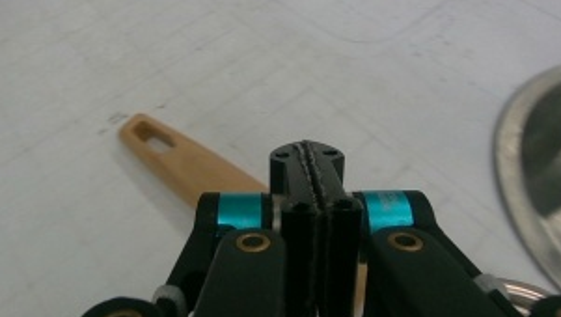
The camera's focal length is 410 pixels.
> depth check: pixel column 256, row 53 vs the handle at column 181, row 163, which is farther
It's pixel column 256, row 53.
